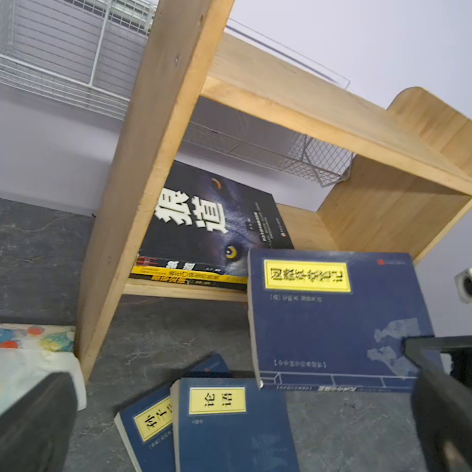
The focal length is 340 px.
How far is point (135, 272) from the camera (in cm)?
34.3
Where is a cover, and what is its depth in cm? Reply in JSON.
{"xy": [216, 219], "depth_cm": 42.1}
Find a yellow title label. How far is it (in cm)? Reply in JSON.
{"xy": [310, 276], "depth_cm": 36.5}
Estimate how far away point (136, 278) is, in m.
0.353
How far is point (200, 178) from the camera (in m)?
0.454
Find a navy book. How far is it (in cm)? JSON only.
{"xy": [337, 307], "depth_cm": 34.8}
